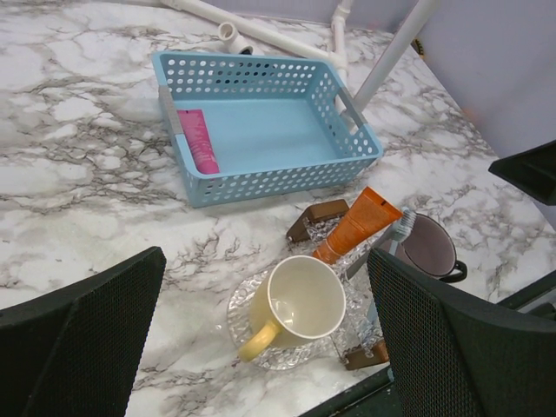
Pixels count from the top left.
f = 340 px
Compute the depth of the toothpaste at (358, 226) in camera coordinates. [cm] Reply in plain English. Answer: It's 37.0 cm away.
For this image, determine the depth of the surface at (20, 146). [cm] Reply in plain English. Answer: About 40.4 cm from the camera.
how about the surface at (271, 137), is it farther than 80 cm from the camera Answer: no
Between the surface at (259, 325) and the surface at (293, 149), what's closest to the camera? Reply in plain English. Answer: That's the surface at (259, 325).
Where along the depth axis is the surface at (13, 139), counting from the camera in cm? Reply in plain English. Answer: The camera is 40.6 cm from the surface at (13, 139).
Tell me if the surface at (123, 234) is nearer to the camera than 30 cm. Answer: no
